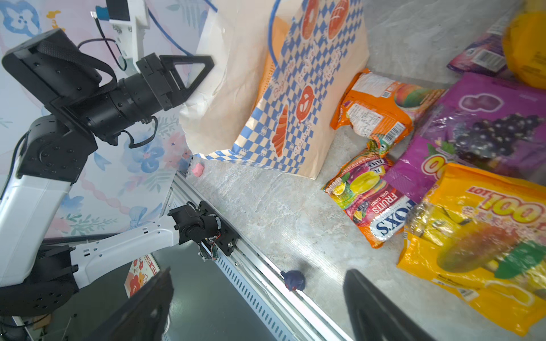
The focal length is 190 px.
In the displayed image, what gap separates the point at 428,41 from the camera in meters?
0.35

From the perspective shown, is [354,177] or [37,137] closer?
[37,137]

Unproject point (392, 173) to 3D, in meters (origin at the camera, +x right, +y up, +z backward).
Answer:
(0.231, -0.005, -0.328)

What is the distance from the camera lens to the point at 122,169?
2.132 feet

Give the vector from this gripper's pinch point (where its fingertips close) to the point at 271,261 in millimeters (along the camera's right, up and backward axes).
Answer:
(34, -163, -384)

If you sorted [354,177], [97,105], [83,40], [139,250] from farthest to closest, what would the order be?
[83,40], [139,250], [354,177], [97,105]

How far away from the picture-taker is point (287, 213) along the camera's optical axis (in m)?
0.47

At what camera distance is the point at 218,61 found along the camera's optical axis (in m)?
0.33

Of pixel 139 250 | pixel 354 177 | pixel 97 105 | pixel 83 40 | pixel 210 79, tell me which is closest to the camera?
pixel 97 105

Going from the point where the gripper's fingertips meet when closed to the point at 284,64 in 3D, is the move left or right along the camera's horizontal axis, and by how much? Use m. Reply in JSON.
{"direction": "right", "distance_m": 0.030}

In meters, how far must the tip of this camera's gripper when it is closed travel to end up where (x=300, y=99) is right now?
0.25

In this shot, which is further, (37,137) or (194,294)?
(194,294)

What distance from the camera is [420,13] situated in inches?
14.47

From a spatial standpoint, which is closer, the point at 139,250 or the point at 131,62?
the point at 131,62

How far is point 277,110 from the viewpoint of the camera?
245 millimetres

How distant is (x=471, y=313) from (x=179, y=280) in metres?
0.42

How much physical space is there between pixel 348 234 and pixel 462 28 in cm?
39.4

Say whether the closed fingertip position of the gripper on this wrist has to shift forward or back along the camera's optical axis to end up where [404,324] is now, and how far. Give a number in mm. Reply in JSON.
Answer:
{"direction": "back", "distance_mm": 33}

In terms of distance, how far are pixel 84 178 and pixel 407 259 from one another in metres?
0.81

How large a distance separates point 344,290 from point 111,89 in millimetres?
351

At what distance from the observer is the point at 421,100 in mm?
313

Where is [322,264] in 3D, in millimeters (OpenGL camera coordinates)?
(136, -188, -408)

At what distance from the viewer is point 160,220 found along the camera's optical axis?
0.47 metres

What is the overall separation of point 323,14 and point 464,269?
35.7 cm

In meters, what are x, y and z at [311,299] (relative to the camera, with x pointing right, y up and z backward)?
(0.115, -0.260, -0.410)

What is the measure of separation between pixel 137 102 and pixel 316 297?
475 mm

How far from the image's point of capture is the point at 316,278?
0.41 meters
